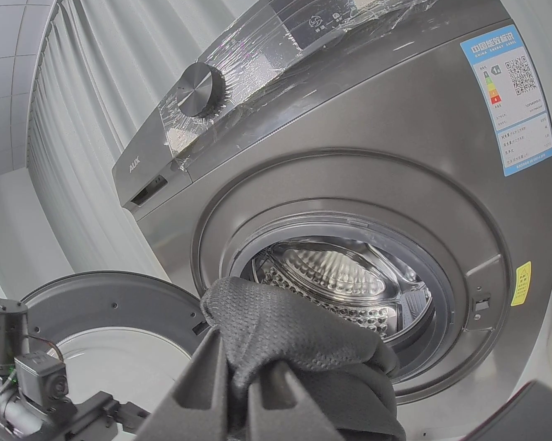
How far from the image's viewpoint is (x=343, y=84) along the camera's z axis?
15.8cm

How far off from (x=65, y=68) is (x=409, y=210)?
2227 millimetres

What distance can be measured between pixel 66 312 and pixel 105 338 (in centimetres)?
7.1

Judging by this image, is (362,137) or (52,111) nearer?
(362,137)

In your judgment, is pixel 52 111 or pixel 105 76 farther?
pixel 52 111

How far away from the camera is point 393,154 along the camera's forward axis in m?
0.173

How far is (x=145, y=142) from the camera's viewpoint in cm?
26.9

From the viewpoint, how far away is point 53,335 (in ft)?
0.602

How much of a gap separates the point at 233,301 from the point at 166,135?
25.0 centimetres

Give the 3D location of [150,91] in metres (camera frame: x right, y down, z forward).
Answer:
(-0.562, -0.611, 0.791)

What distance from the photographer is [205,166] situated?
245 mm

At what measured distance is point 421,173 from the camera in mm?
171

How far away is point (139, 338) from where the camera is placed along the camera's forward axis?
267mm

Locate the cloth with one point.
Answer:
(298, 342)

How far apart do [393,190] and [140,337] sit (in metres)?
0.386

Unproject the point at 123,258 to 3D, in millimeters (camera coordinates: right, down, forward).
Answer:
(-1185, 313, 1422)

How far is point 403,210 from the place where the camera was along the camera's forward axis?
195 mm
